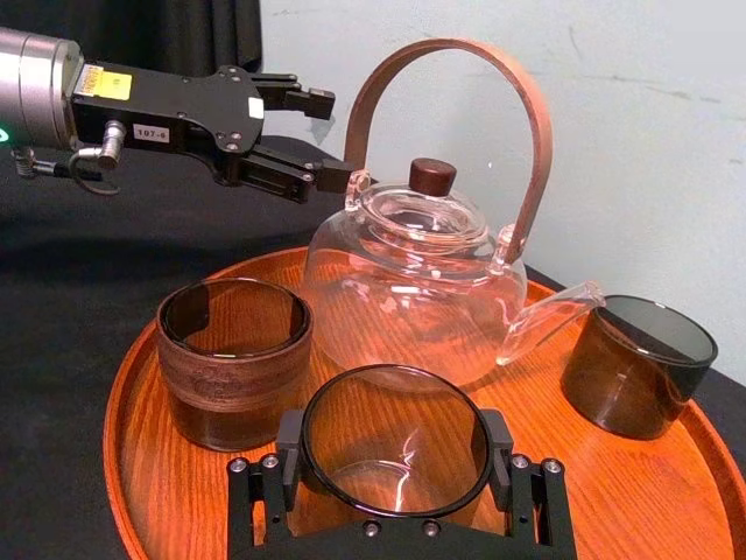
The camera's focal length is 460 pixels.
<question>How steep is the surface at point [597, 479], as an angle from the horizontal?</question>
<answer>1 deg</answer>
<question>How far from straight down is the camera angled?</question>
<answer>61 deg</answer>
